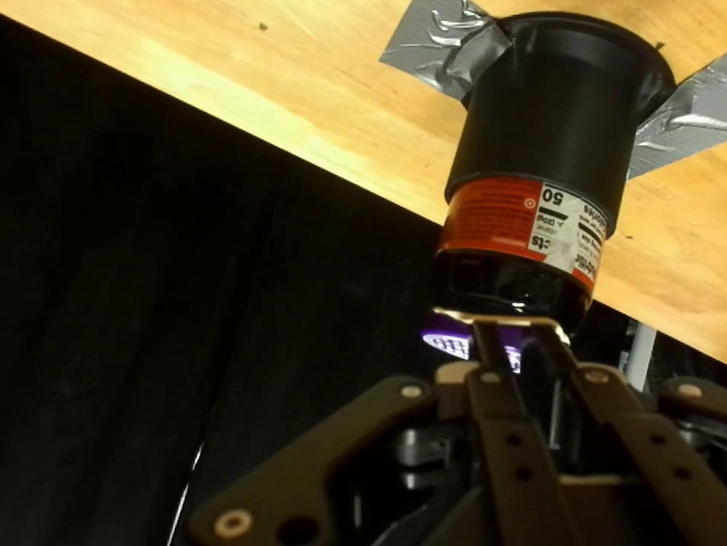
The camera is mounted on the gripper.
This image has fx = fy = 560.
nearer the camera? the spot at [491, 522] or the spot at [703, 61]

spot at [491, 522]

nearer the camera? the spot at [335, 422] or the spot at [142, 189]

spot at [335, 422]

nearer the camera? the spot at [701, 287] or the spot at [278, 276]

spot at [701, 287]

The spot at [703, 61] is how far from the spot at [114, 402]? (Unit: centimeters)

66.5

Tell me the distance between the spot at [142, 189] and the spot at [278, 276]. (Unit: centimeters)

19.6

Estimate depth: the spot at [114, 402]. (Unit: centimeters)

67.1

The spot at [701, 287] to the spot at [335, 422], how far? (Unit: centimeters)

49.6

